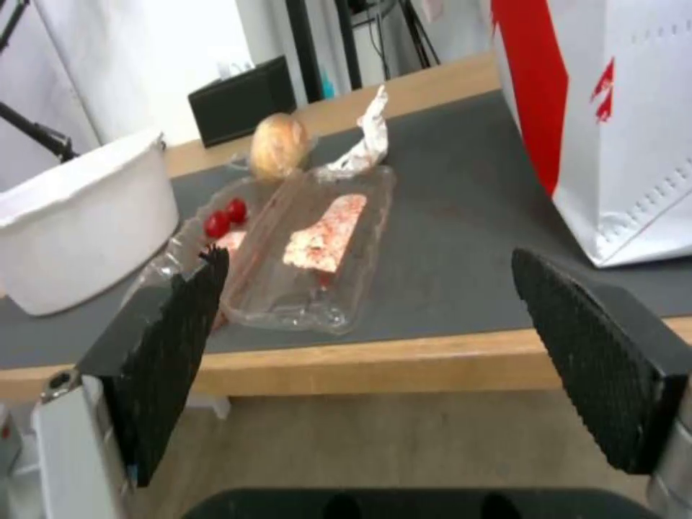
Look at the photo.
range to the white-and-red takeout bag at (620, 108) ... 18 cm.
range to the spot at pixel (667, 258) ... 20 cm.
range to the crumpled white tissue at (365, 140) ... 48 cm.
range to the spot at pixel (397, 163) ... 43 cm.
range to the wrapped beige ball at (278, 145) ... 47 cm.
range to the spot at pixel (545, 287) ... 11 cm.
